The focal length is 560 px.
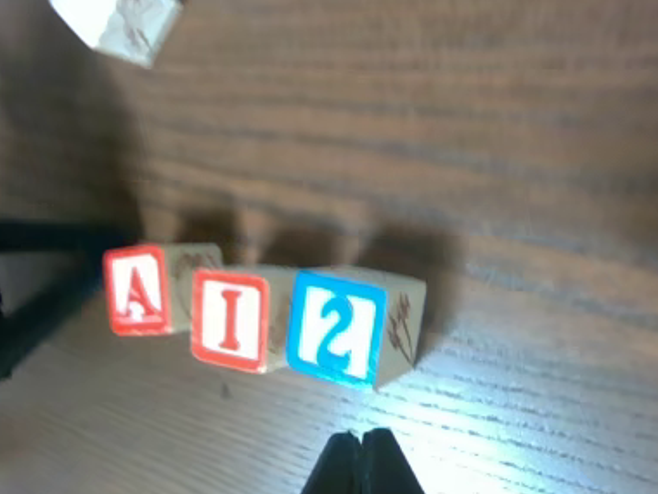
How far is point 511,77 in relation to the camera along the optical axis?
0.529 feet

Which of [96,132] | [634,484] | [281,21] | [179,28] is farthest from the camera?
[96,132]

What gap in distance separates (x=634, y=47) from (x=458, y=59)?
4.8 centimetres

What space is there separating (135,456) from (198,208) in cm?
11.4

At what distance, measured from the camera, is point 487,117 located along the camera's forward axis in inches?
6.49

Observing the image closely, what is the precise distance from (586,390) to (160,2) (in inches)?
7.90

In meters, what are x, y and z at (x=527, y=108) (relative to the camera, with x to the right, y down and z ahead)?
(0.057, -0.039, 0.159)

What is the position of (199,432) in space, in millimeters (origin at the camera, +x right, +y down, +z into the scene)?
(-52, 75, 226)

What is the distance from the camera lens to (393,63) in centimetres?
18.0

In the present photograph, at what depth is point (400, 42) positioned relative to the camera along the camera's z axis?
179mm

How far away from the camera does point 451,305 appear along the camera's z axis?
0.171 meters

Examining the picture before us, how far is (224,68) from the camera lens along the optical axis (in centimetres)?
21.7

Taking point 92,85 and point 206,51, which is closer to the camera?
point 206,51

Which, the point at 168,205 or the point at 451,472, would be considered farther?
the point at 168,205

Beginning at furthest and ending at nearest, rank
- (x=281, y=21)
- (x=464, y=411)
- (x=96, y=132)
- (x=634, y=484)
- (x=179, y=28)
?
(x=96, y=132)
(x=179, y=28)
(x=281, y=21)
(x=464, y=411)
(x=634, y=484)

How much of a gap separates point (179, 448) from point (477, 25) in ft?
0.635

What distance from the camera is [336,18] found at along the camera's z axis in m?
0.191

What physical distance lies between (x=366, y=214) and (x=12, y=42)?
0.218 meters

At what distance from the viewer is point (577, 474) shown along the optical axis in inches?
5.96

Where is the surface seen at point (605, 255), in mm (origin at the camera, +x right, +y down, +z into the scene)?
(75, 2, 148)

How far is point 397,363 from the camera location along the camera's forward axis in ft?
0.537

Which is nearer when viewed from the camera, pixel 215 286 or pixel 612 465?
pixel 612 465

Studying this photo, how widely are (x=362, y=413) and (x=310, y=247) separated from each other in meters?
0.059
